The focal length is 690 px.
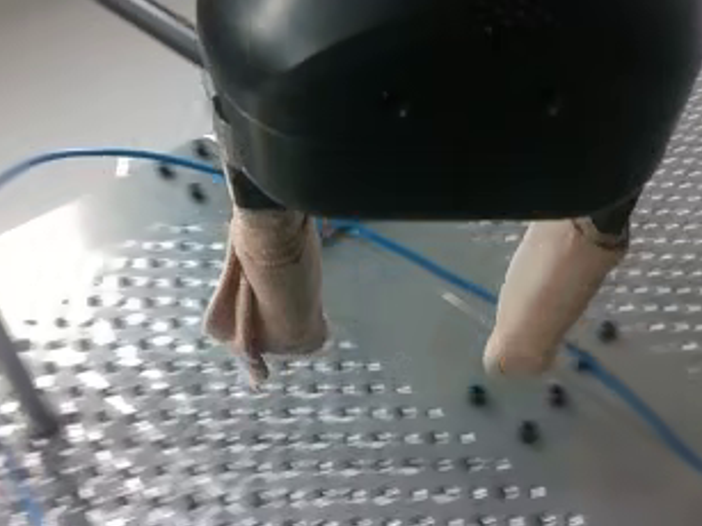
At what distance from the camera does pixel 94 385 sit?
33.8 centimetres

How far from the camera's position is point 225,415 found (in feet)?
1.10

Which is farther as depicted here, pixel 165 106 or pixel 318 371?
pixel 165 106

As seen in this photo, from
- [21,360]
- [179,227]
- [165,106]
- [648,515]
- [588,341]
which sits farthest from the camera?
[165,106]

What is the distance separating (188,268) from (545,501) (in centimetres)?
22.5

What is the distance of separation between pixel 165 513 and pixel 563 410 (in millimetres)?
198

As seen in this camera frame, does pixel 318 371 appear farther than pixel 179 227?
No

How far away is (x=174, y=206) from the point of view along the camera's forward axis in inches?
16.79

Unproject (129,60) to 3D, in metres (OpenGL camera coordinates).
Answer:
(-0.183, 0.167, -0.591)

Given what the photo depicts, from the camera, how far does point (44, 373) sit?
33.9 cm

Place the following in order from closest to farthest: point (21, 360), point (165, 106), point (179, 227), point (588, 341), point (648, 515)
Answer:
point (21, 360) < point (648, 515) < point (588, 341) < point (179, 227) < point (165, 106)

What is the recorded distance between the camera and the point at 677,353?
38.4 centimetres

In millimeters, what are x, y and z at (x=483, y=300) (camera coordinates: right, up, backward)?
(77, -22, -398)

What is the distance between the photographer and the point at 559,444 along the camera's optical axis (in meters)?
0.34

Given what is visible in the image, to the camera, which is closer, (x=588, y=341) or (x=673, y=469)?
(x=673, y=469)

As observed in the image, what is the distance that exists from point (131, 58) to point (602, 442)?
47.6cm

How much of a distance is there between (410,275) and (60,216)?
20.6 cm

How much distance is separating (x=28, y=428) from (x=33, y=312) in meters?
0.07

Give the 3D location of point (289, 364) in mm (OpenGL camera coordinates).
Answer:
(-32, -52, -356)

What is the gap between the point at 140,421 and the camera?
0.33 metres

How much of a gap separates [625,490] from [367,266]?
0.595 ft

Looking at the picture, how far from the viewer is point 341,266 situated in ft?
1.33

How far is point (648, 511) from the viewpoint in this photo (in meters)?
0.32
